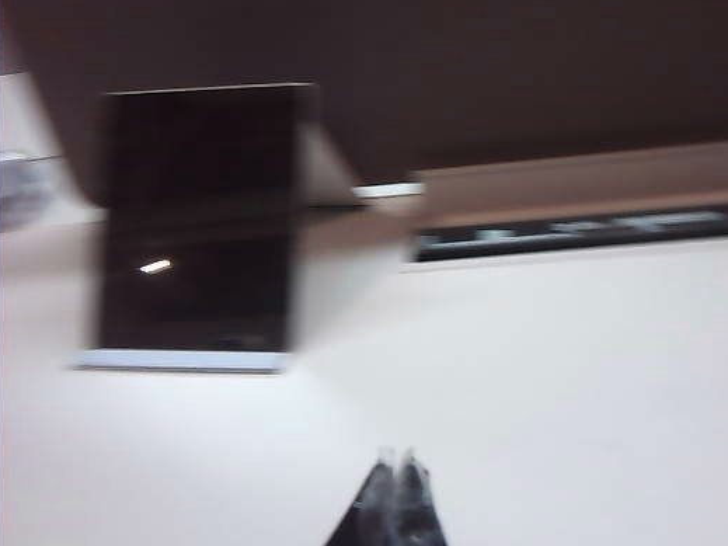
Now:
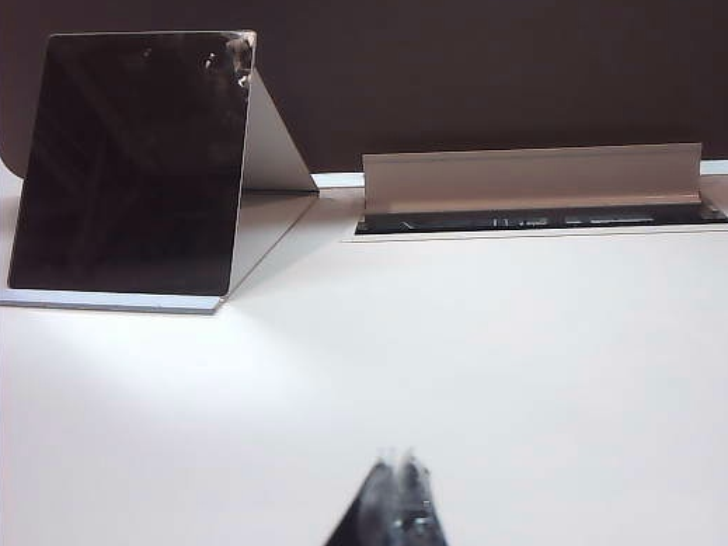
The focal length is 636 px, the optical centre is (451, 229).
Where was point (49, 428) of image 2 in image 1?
[163, 515]
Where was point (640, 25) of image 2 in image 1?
[698, 22]
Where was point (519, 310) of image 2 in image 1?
[581, 361]
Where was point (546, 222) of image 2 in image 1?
[602, 236]
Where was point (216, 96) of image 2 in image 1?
[269, 151]
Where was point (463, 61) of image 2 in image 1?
[510, 70]
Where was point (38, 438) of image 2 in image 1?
[155, 527]
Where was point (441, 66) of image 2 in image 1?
[487, 77]
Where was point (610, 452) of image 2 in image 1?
[676, 544]
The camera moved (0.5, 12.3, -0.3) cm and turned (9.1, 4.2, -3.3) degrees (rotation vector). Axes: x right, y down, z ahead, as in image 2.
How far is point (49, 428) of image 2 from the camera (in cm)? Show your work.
Match in image 1: (163, 515)
Lens distortion: small
With the camera's turn undone = (163, 515) rotated by (-9.1, -4.2, 3.3) degrees = (53, 640)
Disparity in y = 640 - 428 = 212 px
Pixels from centre = 640 - 229 = 411 px
Depth = (focal length * move down - pixels from centre * move ahead) / disparity = (636 * 12.3 - 411 * (-0.3)) / 212 = (7822.8 - (-123.3)) / 212 = 7946.1 / 212 = 37.5 cm
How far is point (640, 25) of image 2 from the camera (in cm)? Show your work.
Match in image 1: (698, 22)
Lens distortion: small
With the camera's turn undone = (698, 22) rotated by (-9.1, -4.2, 3.3) degrees = (646, 145)
Disparity in y = 145 - 25 = 120 px
Pixels from centre = 145 - 229 = -84 px
Depth = (focal length * move down - pixels from centre * move ahead) / disparity = (636 * 12.3 - (-84) * (-0.3)) / 120 = (7822.8 - 25.2) / 120 = 7797.6 / 120 = 65.0 cm
